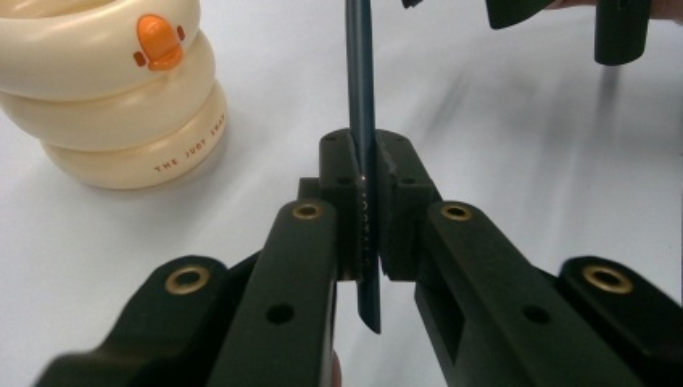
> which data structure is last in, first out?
A stack
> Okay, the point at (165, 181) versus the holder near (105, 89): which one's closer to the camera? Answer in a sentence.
I'd say the holder near (105, 89).
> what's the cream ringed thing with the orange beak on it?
A pot with a duck-like face
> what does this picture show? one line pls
A dark gripper holding a slim dark blue stick over a white surface, with a cream duck-faced pot nearby.
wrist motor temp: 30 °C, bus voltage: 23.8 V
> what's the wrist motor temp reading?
The wrist motor is at 30 °C.
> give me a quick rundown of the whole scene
A dark gripper is holding a thin dark blue stick, probably a pencil, upright in the frame between its jaws. A cream pot with stacked rings and an orange beak sits at the upper left on a white surface. Some dark parts poke in at the upper right, with a bit of skin showing behind them.
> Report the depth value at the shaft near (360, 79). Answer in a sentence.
The camera is 9.1 centimeters from the shaft near (360, 79).
